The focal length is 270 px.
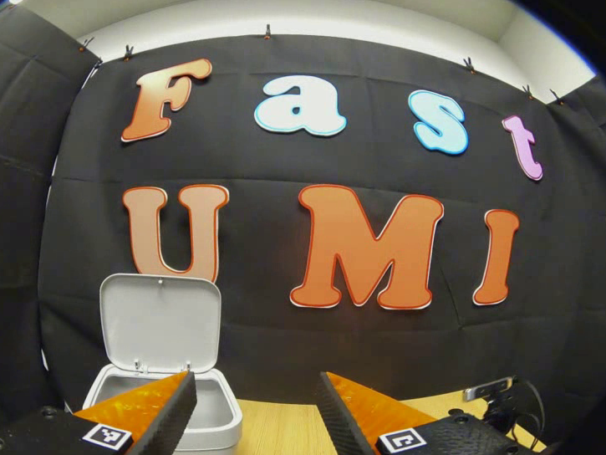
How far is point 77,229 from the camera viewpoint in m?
0.614

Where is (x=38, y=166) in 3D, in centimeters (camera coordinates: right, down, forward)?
(-84.7, -26.2, 53.5)

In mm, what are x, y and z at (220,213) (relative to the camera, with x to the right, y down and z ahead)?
(-210, -42, 660)

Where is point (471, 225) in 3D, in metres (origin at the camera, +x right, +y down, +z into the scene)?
(0.486, -0.016, 0.661)

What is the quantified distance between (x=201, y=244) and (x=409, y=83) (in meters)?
0.874

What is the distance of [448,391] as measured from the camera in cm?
65.4

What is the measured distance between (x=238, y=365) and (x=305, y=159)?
0.666 m

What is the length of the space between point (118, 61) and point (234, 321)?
126.6 centimetres

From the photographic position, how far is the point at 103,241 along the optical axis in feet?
2.092

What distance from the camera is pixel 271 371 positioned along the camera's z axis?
0.635 metres

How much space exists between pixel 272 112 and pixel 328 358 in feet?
2.614

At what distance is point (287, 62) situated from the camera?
2.455 ft

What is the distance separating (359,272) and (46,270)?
96.3cm

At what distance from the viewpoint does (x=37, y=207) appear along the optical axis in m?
0.541

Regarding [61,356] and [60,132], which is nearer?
[61,356]

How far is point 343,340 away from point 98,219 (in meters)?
0.825

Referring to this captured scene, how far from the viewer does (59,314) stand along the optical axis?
0.534 metres

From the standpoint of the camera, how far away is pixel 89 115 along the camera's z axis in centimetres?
67.3

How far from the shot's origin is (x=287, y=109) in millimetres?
716

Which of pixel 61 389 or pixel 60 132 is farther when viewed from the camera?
pixel 60 132
